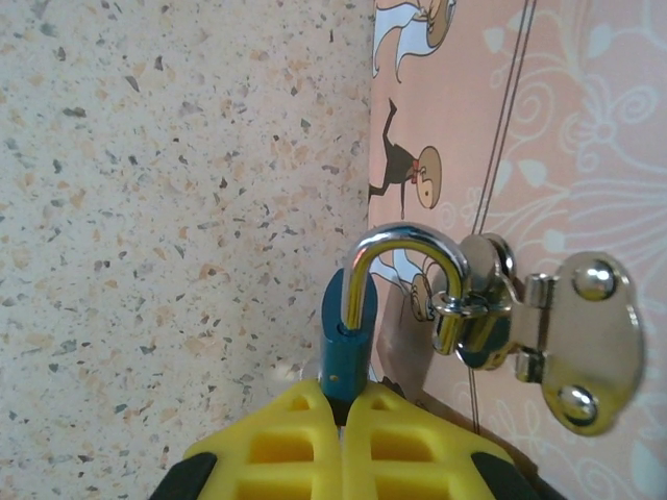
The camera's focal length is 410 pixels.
The spot at pixel 260,379 and the spot at pixel 475,401: which is further from the camera?
=> The spot at pixel 260,379.
In this picture, how far from the camera is the speckled counter at 156,208? Round it.
=> 10cm.
What's the depth of the spot at pixel 74,48 in this frame? Round it.
=> 9cm.
Is the camera closer to the spot at pixel 475,300 than to the spot at pixel 103,220?
=> Yep.
For this image, is the spot at pixel 263,460 less than 3cm away from the camera?
=> Nope.
distance from the spot at pixel 475,401 to the speckled counter at 156,208? Round it.
=> 8cm.
Estimate the distance from the camera to the spot at pixel 68,51. Round it.
=> 9cm.
